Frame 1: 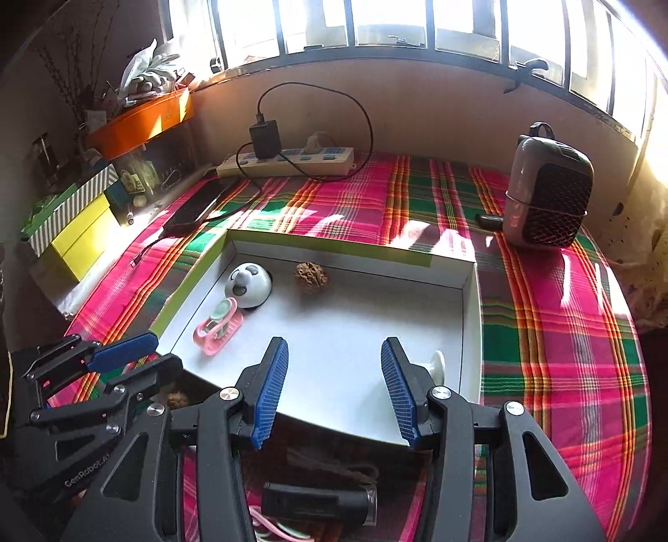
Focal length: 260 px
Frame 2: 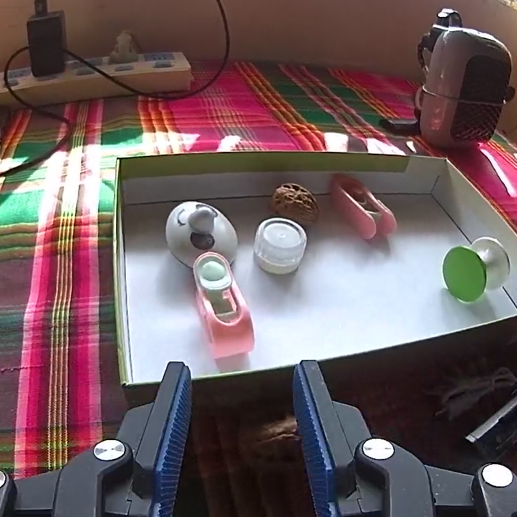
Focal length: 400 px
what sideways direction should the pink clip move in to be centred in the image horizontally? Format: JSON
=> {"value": "left"}
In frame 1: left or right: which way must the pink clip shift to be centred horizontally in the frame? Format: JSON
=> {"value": "right"}
